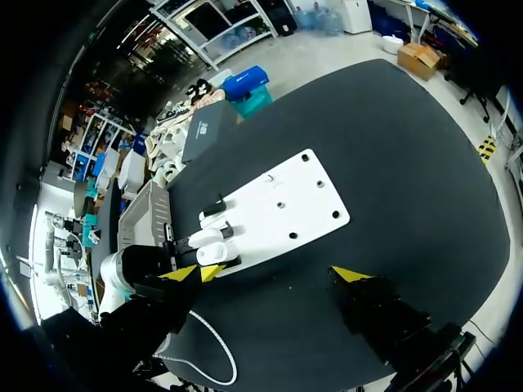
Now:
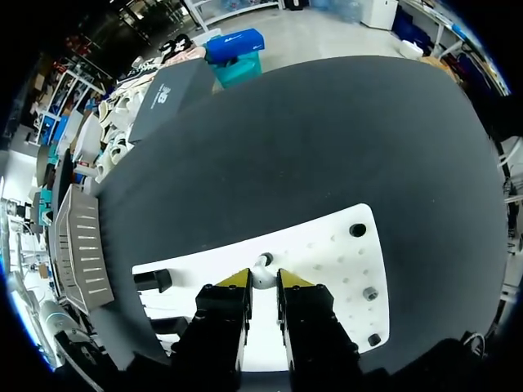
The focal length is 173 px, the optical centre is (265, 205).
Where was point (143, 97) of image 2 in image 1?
[187, 131]
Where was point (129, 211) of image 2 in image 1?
[199, 186]
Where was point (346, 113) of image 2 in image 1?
[300, 117]
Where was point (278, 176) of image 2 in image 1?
[272, 149]
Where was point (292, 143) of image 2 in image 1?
[277, 136]
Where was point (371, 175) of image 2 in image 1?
[312, 138]
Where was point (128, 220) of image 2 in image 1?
[198, 191]
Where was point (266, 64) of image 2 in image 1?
[275, 93]
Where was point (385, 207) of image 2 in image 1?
[321, 149]
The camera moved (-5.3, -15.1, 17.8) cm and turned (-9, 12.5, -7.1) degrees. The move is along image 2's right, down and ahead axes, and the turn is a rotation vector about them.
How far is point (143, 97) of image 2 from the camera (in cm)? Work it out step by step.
Same point in image 1: (187, 131)
Lens distortion: too large to triangulate
Depth by eye ≈ 42.2 cm
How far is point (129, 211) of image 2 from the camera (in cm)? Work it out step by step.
Same point in image 1: (199, 186)
Lens distortion: too large to triangulate
Depth by eye ≈ 20.0 cm
